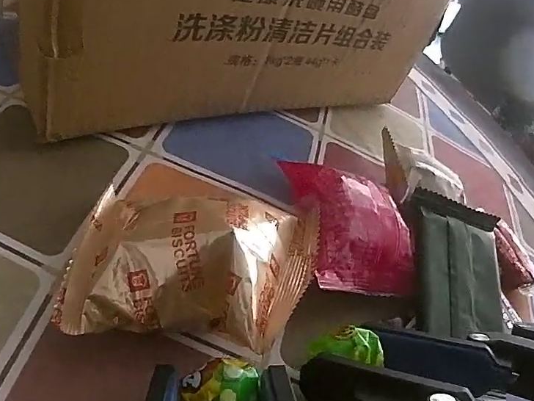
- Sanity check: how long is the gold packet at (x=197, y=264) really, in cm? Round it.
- It's about 8cm long.
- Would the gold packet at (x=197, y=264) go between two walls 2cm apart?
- nope
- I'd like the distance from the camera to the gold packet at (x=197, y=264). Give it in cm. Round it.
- Estimated at 13cm.
